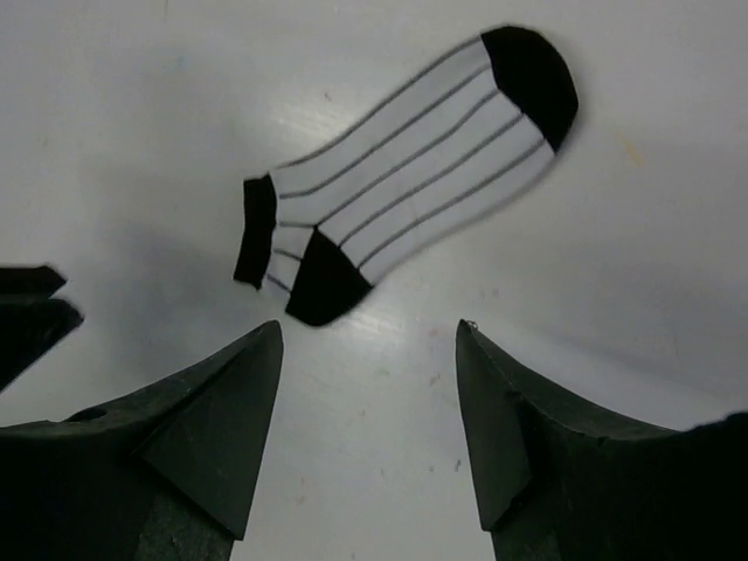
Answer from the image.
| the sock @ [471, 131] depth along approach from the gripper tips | 13 centimetres |
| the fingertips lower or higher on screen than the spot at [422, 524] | higher |
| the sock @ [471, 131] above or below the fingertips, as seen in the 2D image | above |
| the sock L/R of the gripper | right |
